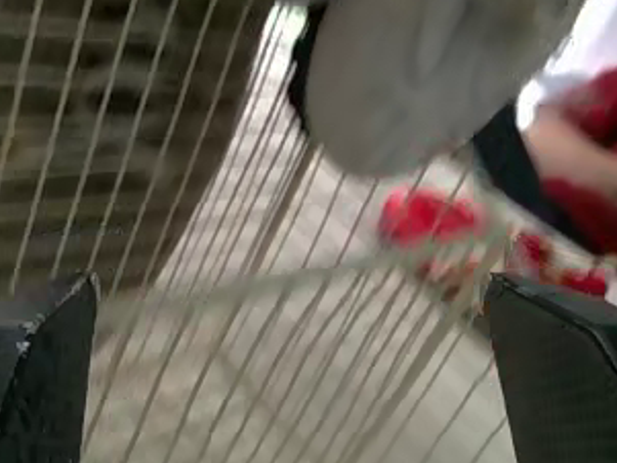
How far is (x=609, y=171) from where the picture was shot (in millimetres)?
968

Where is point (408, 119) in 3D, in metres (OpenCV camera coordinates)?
(0.025, -0.028, 0.207)

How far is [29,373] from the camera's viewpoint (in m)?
0.070

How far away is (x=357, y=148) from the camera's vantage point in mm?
206

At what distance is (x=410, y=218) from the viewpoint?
53.8 cm

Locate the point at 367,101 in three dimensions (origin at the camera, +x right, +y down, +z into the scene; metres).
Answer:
(0.014, -0.031, 0.200)

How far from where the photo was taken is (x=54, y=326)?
0.256ft

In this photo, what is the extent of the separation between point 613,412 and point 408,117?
0.457 feet

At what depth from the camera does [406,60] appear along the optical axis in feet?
0.643

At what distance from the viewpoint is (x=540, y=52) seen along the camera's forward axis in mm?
212

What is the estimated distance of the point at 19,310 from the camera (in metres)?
0.080

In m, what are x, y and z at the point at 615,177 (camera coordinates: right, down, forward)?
(0.345, -0.061, 0.958)

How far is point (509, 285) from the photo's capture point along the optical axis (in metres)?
0.100

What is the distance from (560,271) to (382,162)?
0.367 m
